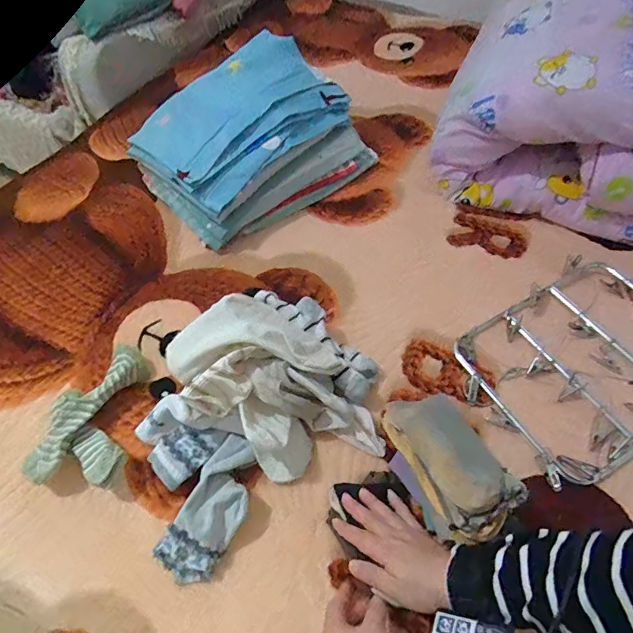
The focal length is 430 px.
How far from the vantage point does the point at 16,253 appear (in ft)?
2.666

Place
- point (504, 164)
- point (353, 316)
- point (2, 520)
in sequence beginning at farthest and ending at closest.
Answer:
point (504, 164), point (353, 316), point (2, 520)

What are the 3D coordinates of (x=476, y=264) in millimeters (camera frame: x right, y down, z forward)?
(290, -94, 776)

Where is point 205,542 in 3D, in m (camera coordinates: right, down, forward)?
(-0.123, 0.252, 0.477)

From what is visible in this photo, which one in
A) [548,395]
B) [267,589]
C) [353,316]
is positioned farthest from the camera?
[353,316]

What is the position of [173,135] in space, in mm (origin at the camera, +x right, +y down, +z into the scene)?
(-257, -325, 767)

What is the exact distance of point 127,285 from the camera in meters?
0.763

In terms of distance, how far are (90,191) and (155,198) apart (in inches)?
6.25

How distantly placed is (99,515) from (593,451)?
0.647 meters

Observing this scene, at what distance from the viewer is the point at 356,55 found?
4.238 ft

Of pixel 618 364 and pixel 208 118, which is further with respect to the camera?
pixel 208 118

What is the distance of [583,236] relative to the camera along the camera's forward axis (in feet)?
2.625

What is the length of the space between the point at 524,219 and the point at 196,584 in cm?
80.2

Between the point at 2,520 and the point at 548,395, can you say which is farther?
the point at 548,395

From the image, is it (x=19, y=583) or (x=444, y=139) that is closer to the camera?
(x=19, y=583)

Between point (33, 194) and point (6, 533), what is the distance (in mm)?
714

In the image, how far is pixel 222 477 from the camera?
1.708 feet

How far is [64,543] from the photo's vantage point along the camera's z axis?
51.6 cm

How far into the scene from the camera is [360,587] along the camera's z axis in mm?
473

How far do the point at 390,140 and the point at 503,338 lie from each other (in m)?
0.557

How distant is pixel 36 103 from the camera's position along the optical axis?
128.5cm

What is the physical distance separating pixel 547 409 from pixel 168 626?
55.2 centimetres

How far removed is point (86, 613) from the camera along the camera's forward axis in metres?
0.476
